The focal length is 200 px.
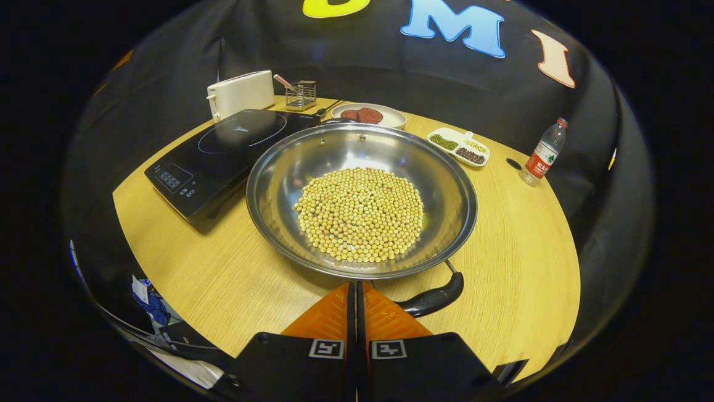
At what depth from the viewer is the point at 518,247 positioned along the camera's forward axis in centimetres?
24.4

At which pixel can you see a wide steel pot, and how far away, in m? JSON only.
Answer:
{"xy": [454, 185], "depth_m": 0.242}

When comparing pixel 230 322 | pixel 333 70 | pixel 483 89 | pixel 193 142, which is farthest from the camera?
pixel 333 70

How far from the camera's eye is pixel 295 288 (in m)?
0.187

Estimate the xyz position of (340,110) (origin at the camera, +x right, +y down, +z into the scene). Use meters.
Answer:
(-0.050, -0.303, 0.533)

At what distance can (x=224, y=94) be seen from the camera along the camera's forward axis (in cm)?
38.0

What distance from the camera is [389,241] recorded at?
231mm

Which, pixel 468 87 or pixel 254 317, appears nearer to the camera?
pixel 254 317

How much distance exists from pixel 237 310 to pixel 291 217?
146 mm

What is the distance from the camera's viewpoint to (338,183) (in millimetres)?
292

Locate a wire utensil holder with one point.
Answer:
[301, 94]

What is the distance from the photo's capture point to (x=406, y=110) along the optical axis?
65.7 centimetres

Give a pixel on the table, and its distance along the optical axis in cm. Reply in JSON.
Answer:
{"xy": [515, 284], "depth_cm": 19.4}

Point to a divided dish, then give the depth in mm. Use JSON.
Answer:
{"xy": [460, 147], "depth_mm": 452}

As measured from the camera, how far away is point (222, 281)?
172 mm

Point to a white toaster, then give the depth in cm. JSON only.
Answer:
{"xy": [241, 93], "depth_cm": 42.9}

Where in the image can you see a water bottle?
(543,155)

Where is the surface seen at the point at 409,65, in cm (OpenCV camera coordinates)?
(18.3, -53.6, 52.1)

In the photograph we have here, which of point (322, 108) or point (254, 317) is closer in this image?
point (254, 317)

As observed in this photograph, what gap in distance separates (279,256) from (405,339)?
0.607ft

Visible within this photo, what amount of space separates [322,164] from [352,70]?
584mm

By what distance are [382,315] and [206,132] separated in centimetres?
48.7

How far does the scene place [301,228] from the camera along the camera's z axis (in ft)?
0.763
